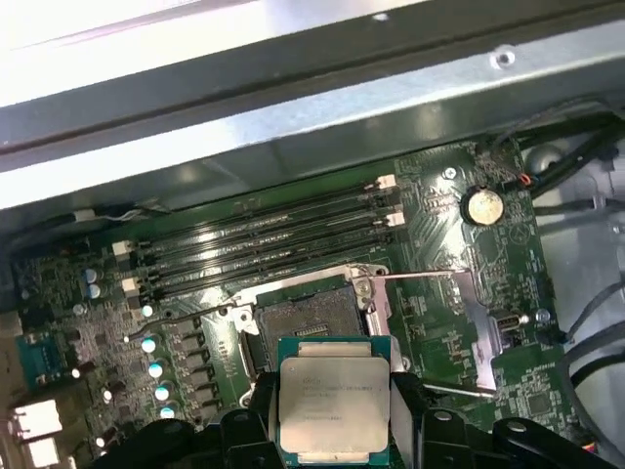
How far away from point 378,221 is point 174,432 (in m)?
0.152

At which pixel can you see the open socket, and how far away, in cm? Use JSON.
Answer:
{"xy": [304, 326], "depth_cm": 22.6}

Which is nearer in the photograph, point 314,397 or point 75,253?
point 314,397

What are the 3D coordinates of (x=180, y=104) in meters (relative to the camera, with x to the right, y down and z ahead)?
(-0.025, -0.026, 0.073)

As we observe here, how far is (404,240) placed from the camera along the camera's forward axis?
0.740 ft

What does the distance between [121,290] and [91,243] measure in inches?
1.30

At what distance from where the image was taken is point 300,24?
72 millimetres

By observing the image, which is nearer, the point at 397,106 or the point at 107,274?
the point at 397,106

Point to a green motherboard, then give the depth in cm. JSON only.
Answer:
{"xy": [449, 234], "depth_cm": 22.7}

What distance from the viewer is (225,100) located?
0.243 ft

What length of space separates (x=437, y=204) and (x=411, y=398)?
12.9 centimetres

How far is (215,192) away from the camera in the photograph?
0.216 meters

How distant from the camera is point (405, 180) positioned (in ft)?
0.739

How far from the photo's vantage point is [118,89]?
7.3cm

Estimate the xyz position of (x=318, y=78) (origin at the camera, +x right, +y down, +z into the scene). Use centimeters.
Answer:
(0.2, -3.1, 7.4)

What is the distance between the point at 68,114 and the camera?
0.073 metres

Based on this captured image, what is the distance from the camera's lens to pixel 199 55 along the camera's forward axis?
72mm

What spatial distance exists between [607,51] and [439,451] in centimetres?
9.5
